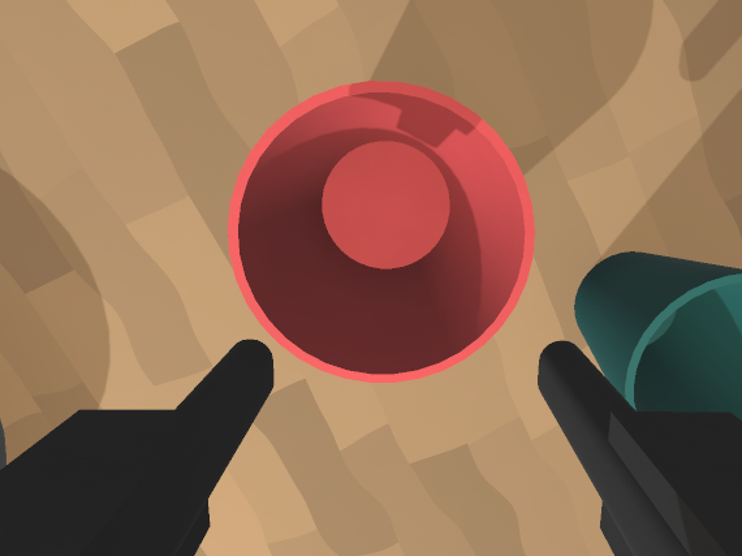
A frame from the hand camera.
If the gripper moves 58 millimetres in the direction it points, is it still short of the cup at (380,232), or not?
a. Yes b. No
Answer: a
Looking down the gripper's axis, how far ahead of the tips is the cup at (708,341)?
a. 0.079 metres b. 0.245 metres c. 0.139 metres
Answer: a
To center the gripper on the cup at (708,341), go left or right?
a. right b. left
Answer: a
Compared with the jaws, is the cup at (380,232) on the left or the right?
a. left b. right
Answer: a
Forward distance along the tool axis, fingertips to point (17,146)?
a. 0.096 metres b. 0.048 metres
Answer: a
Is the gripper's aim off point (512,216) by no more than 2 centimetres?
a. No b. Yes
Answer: a
